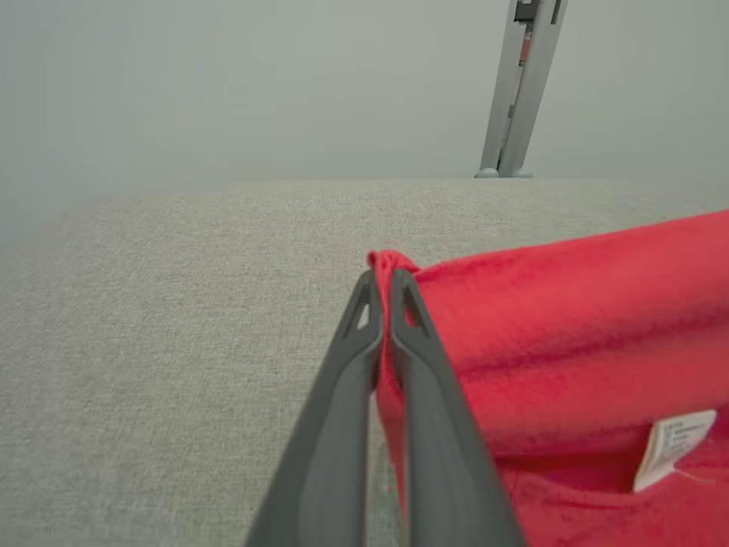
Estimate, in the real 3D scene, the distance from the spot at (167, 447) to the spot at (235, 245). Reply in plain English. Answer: A straight line from the spot at (167, 447) to the spot at (235, 245) would be 143 mm long.
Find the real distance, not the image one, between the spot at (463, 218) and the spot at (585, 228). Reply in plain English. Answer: The distance separating the spot at (463, 218) and the spot at (585, 228) is roughly 91 mm.
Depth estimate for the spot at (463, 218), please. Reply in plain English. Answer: The camera's distance to the spot at (463, 218) comes out to 288 mm.
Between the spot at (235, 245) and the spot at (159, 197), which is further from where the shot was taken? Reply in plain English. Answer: Of the spot at (159, 197) and the spot at (235, 245), the more distant from the viewpoint is the spot at (159, 197).
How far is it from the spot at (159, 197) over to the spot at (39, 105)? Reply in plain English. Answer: The spot at (39, 105) lies at a distance from the spot at (159, 197) of about 415 mm.
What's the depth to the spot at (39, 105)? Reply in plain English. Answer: The distance from the camera to the spot at (39, 105) is 546 mm.
